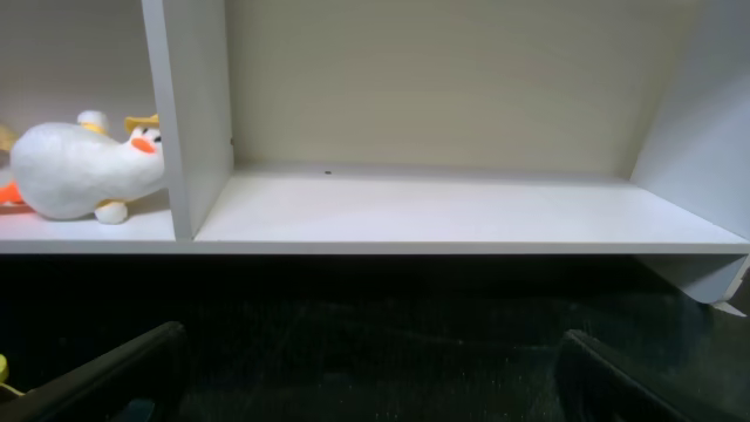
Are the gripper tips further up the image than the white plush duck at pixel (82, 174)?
no
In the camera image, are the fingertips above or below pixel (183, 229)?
below
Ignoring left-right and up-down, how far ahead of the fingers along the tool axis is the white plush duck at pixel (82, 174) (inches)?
7.6
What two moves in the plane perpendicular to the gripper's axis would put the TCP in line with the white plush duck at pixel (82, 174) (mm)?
left 226, down 37
